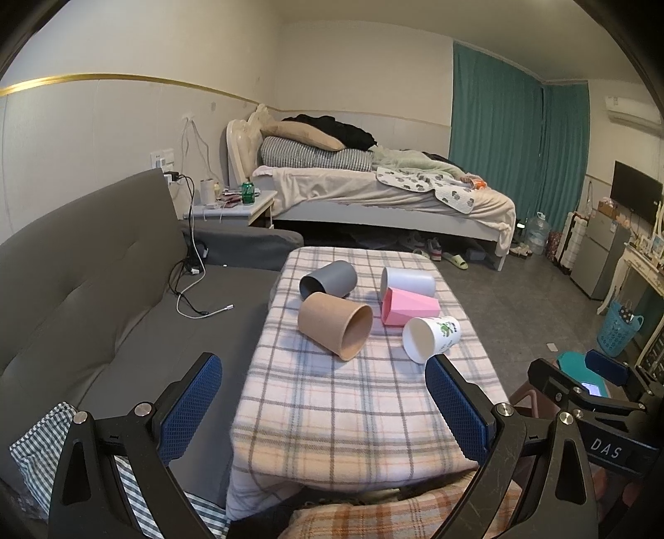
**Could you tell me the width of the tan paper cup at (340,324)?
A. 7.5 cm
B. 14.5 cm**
A

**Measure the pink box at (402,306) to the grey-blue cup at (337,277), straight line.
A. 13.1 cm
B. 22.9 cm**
A

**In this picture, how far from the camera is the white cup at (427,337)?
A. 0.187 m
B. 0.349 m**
B

